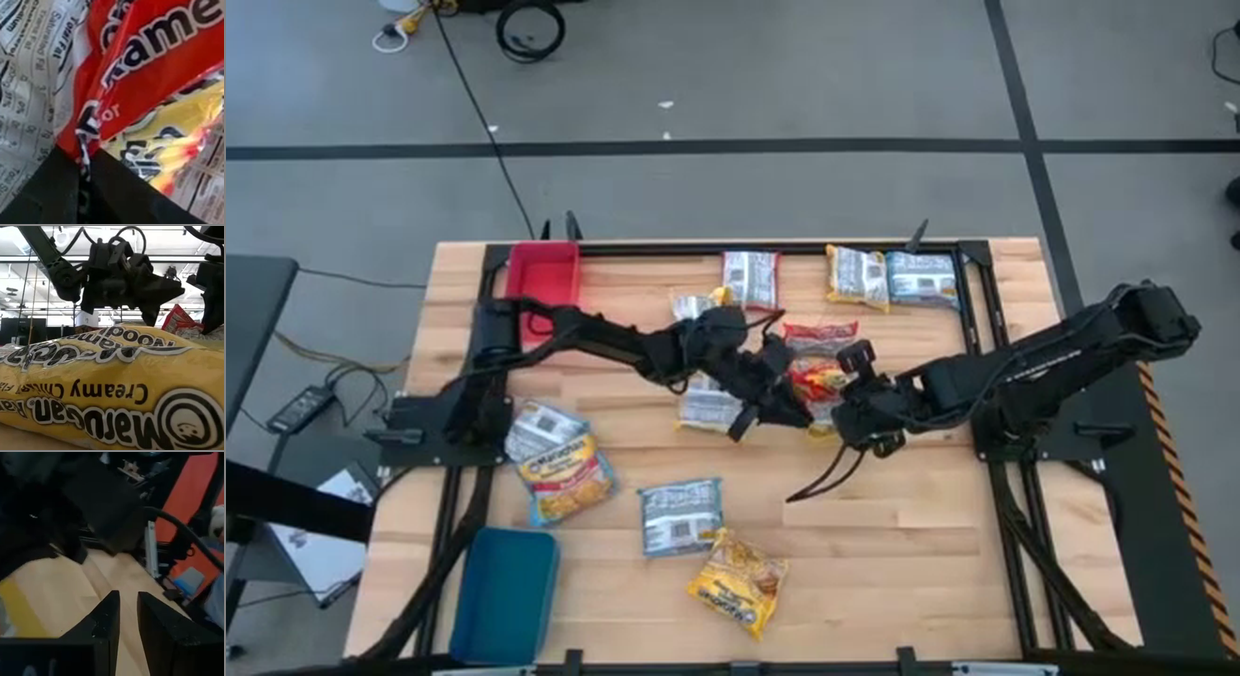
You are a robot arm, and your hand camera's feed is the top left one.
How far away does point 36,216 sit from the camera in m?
0.066

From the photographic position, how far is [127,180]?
3.29 inches

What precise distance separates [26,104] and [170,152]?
0.043 metres

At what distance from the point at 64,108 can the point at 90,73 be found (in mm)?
11

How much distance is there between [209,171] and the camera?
0.145 m

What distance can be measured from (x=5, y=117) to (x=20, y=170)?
14 mm

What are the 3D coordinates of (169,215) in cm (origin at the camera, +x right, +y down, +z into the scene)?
(0.9, 1.6, 7.0)

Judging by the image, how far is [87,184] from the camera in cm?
8.7

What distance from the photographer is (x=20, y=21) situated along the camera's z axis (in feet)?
0.354

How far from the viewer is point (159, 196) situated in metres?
0.077

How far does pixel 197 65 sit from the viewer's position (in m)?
0.103

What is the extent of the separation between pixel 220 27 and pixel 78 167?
0.047 m

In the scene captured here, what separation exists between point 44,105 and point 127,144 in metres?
0.024

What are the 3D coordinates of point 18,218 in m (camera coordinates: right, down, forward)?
(-0.015, 0.017, 0.065)

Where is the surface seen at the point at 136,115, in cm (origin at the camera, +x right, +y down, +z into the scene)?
(0.5, 0.1, 10.3)

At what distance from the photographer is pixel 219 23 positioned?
0.103 metres

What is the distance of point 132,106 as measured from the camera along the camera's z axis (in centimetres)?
10.3
